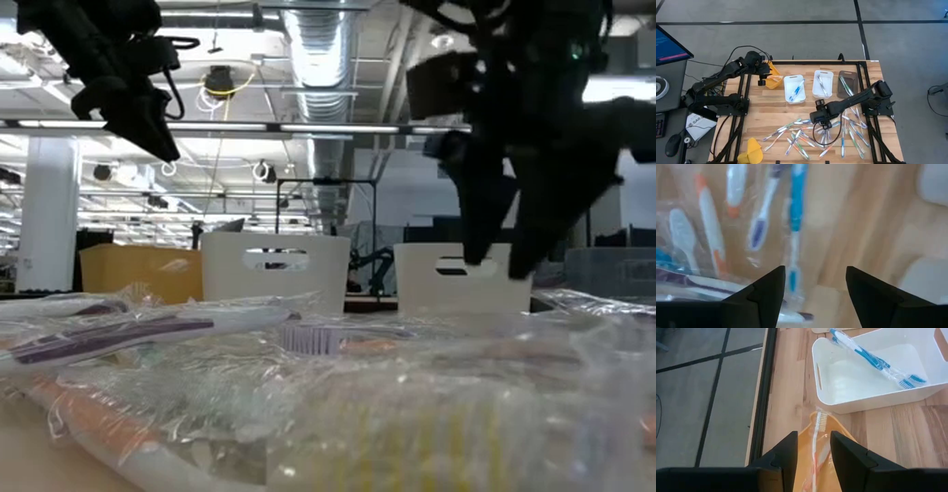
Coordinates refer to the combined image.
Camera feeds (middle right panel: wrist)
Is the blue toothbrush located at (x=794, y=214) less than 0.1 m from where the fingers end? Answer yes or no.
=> Yes.
